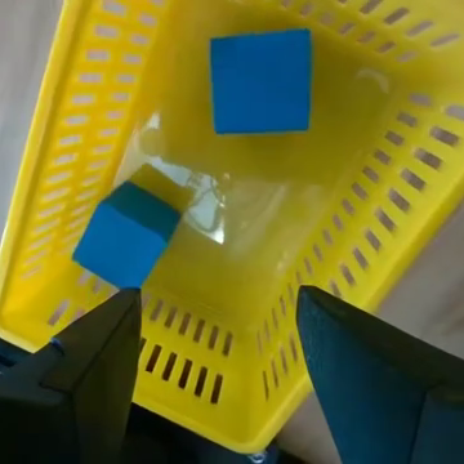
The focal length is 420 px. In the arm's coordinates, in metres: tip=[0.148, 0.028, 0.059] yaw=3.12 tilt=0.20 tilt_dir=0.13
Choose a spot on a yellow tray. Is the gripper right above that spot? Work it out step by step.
Yellow tray: at (316, 206)
Spot straight below the gripper: (245, 215)
Offset right in the picture ~ 0.029 m
Offset up in the picture ~ 0.006 m
Picture right, in the arm's axes = (cos(yaw), sin(yaw)) = (cos(3.12), sin(3.12)) = (-1.000, 0.022)
Picture up, in the arm's axes = (-sin(yaw), cos(yaw)) = (-0.022, -1.000)
Move = offset right * picture right + offset up * picture up = 0.029 * (-1.000, 0.022) + 0.006 * (-0.022, -1.000) = (-0.029, -0.005) m
Goal = tip + move = (0.148, 0.028) + (-0.029, -0.005) = (0.119, 0.023) m
Distance to move = sqrt((-0.029)**2 + (-0.005)**2) = 0.029 m
Lined up (within 0.02 m)? 0.029 >= 0.02, so no
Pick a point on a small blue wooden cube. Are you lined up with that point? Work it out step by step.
Small blue wooden cube: at (262, 62)
Spot straight below the gripper: (245, 215)
Offset right in the picture ~ 0.005 m
Offset up in the picture ~ 0.061 m
Picture right, in the arm's axes = (cos(yaw), sin(yaw)) = (cos(3.12), sin(3.12)) = (-1.000, 0.022)
Picture up, in the arm's axes = (-sin(yaw), cos(yaw)) = (-0.022, -1.000)
Move = offset right * picture right + offset up * picture up = 0.005 * (-1.000, 0.022) + 0.061 * (-0.022, -1.000) = (-0.006, -0.061) m
Goal = tip + move = (0.148, 0.028) + (-0.006, -0.061) = (0.142, -0.033) m
Distance to move = sqrt((-0.006)**2 + (-0.061)**2) = 0.061 m
Lined up (within 0.02 m)? 0.061 >= 0.02, so no
